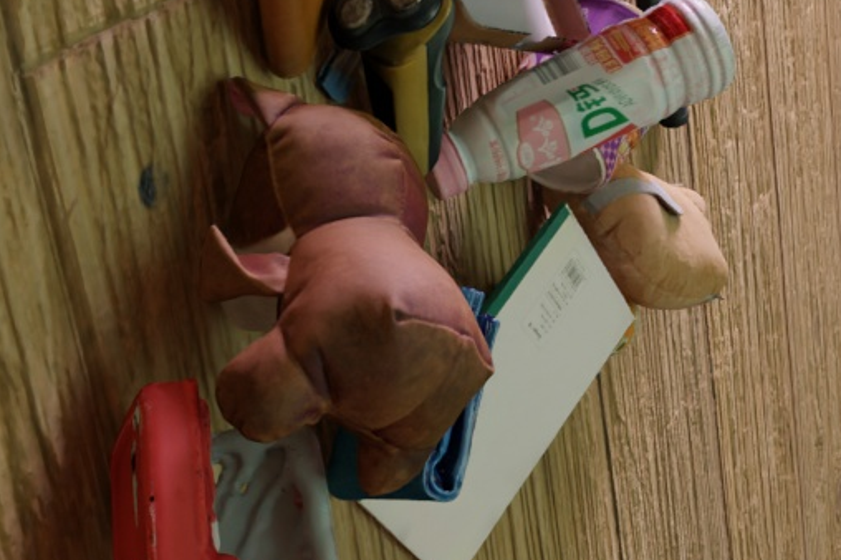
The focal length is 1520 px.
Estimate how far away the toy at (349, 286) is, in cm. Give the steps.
Endpoints: (368, 114), (370, 497)
Real size ≈ 17.5 cm
Size in pixels = sqrt((370 - 368)^2 + (497 - 114)^2) = 383 px
Depth = focal length * real size / size in pixels = 1520 * 17.5 / 383 = 69.5 cm
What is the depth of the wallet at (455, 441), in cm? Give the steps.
Endpoints: (462, 286), (414, 501)
Real size ≈ 11.4 cm
Size in pixels = sqrt((462 - 414)^2 + (501 - 286)^2) = 220 px
Depth = focal length * real size / size in pixels = 1520 * 11.4 / 220 = 78.8 cm
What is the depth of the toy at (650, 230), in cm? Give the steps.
Endpoints: (618, 169), (713, 300)
Real size ≈ 11.8 cm
Size in pixels = sqrt((713 - 618)^2 + (300 - 169)^2) = 162 px
Depth = focal length * real size / size in pixels = 1520 * 11.8 / 162 = 110.7 cm
